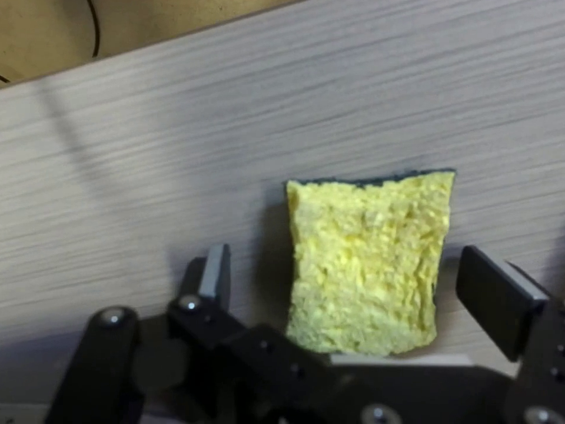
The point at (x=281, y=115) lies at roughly 13.7 cm from the camera.
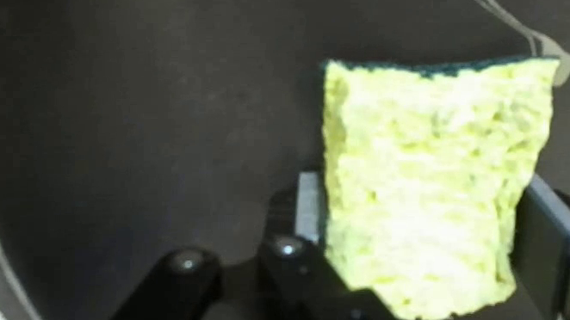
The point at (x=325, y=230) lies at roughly 14.7 cm from the camera.
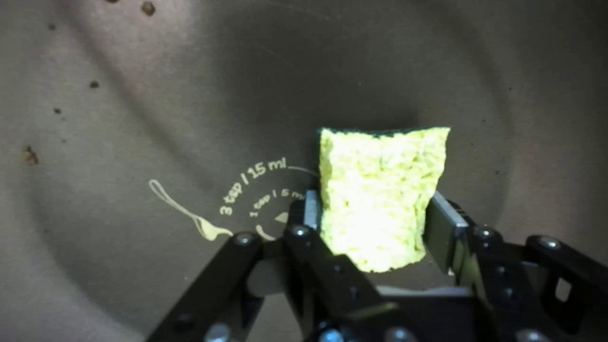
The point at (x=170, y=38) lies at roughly 13.2 cm from the camera.
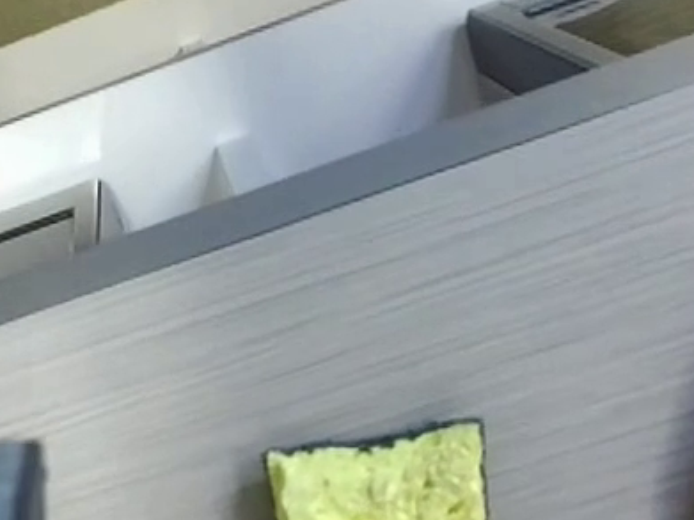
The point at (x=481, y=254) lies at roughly 31.6 cm from the camera.
